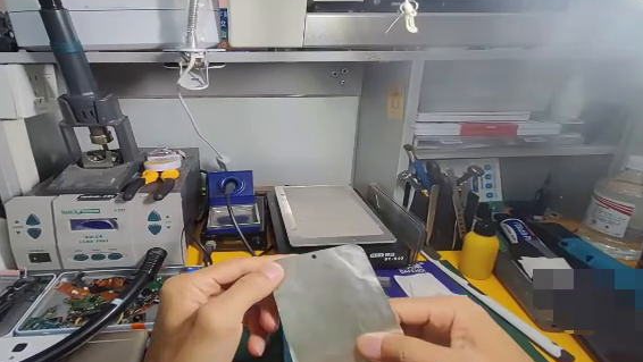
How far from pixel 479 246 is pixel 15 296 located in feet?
1.736

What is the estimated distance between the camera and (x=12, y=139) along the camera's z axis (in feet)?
1.365

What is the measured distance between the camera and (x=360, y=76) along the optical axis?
61.0 cm

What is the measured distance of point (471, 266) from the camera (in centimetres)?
50.7

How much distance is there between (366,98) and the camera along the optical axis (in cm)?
64.0

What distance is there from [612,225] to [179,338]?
1.871 feet

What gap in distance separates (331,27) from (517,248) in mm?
442

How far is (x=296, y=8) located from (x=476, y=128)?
310 millimetres

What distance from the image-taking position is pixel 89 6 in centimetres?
32.1

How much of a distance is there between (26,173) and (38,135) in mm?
98

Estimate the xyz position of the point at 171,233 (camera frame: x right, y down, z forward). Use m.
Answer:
(-0.176, 0.080, 0.424)

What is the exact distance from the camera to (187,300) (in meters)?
0.238

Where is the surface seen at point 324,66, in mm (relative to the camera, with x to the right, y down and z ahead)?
(6, -259, 595)

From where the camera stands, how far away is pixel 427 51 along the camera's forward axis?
17.33 inches

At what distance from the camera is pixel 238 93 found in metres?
0.606

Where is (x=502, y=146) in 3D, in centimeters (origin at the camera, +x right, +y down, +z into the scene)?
(25.3, -7.1, 56.2)

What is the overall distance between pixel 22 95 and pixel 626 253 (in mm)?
851

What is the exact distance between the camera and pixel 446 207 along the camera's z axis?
1.728 ft
